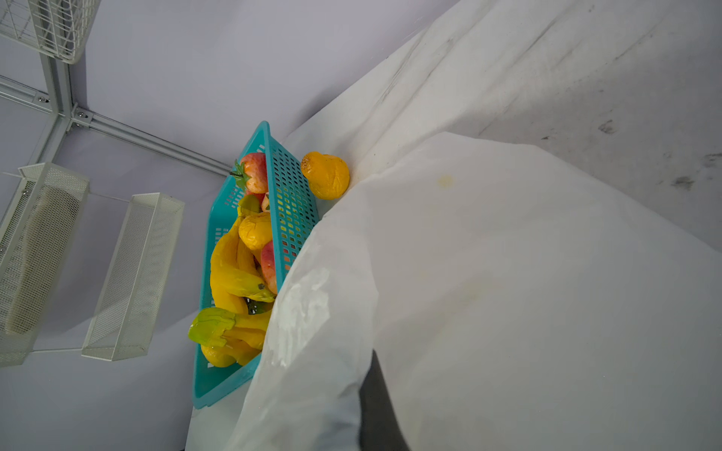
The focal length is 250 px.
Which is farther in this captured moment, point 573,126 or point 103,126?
point 103,126

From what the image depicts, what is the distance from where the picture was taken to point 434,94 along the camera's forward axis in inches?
12.31

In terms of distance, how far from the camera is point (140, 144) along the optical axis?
0.674 m

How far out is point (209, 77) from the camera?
491mm

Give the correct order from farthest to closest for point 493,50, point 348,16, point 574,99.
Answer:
point 348,16 → point 493,50 → point 574,99

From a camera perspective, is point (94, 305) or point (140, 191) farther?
point (140, 191)

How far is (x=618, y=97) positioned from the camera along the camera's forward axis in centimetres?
18.7

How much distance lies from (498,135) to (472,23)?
149 millimetres

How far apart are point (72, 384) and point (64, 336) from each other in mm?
97

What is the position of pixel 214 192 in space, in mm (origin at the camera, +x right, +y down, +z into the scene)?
(-450, -76, 801)

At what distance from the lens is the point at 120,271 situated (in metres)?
0.594

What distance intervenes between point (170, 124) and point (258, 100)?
0.277m

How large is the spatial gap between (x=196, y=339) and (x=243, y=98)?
17.73 inches

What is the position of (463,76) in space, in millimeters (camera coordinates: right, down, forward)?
(122, -151, 288)

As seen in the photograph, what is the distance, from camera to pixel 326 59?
17.22 inches

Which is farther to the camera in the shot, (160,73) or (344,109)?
(160,73)

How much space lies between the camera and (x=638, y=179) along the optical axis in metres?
0.170

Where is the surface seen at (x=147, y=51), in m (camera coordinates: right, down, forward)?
(-0.368, -0.275, 0.445)

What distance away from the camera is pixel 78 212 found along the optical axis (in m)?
0.505

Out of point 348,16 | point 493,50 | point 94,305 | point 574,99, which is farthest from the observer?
point 94,305

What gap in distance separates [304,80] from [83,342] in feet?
2.324

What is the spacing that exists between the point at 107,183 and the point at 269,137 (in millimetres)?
538

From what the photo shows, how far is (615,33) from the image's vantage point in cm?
19.8
